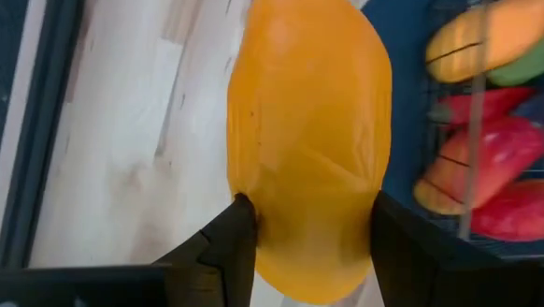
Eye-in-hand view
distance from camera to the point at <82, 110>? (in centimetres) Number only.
30.1
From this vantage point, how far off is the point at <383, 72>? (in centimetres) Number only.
9.9
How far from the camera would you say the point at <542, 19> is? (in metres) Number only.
0.260
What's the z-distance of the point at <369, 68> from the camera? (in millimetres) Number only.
93
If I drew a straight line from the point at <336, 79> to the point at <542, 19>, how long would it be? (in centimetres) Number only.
29.4
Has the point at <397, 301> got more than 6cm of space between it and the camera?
Yes
